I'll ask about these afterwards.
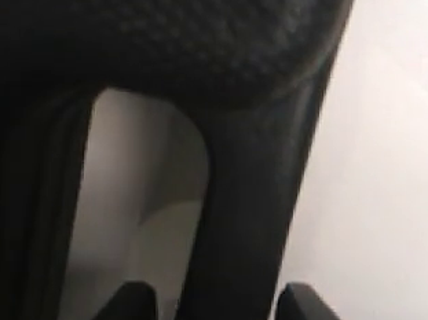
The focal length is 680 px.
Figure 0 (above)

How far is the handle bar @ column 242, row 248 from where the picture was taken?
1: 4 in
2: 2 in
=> 1: 4 in
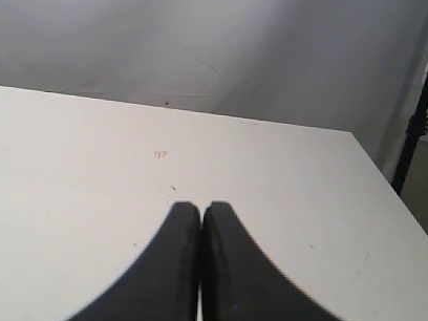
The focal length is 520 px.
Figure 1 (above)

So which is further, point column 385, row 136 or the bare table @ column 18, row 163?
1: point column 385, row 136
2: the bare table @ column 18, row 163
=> 1: point column 385, row 136
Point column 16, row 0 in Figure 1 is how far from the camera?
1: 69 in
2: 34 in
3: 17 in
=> 2: 34 in
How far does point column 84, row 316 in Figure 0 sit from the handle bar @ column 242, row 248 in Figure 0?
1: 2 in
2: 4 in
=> 1: 2 in
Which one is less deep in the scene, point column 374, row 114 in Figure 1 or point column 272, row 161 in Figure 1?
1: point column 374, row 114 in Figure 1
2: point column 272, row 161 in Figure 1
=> 2: point column 272, row 161 in Figure 1
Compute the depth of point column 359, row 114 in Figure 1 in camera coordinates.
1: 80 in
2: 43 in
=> 2: 43 in
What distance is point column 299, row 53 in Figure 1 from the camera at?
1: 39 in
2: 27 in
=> 1: 39 in
